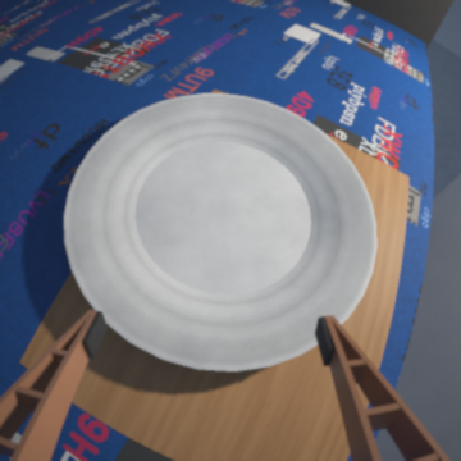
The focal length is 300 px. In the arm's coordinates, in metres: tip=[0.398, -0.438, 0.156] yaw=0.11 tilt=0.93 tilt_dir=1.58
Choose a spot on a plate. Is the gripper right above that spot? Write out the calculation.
Plate: at (219, 231)
Going straight down, the gripper lands at: (203, 343)
Offset right in the image ≈ 0.009 m
Offset up in the image ≈ 0.079 m
Image right, in the arm's axes = (cos(yaw), sin(yaw)) = (cos(0.11), sin(0.11)) = (0.994, 0.110)
Image up, in the arm's axes = (-sin(yaw), cos(yaw)) = (-0.110, 0.994)
Move = offset right * image right + offset up * image up = 0.009 * (0.994, 0.110) + 0.079 * (-0.110, 0.994) = (0.000, 0.080) m
New position = tip + move = (0.398, -0.438) + (0.000, 0.080) = (0.398, -0.358) m
Distance to move = sqrt(0.000^2 + 0.080^2) = 0.080 m
Lined up (within 0.02 m)? 0.080 >= 0.02, so no
